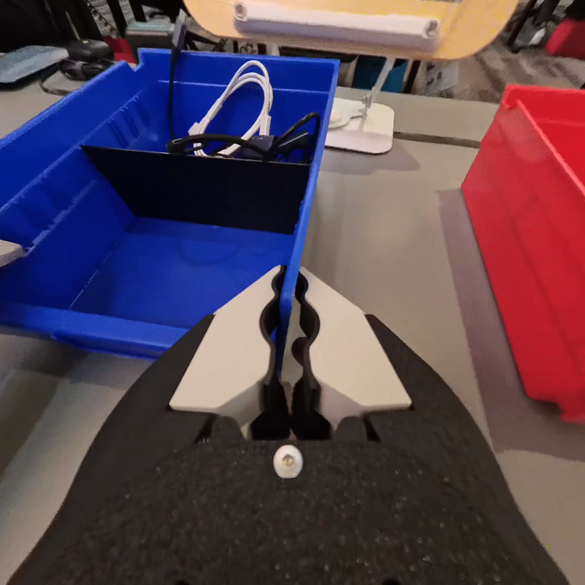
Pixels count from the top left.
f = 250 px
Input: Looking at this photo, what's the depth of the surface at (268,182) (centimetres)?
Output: 20.3cm
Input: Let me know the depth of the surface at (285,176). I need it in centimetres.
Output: 19.6cm
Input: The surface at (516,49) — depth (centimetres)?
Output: 278.7cm
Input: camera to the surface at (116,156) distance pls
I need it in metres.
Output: 0.204m
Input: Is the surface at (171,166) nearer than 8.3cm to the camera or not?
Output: no
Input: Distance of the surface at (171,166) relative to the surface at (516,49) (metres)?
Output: 4.550m
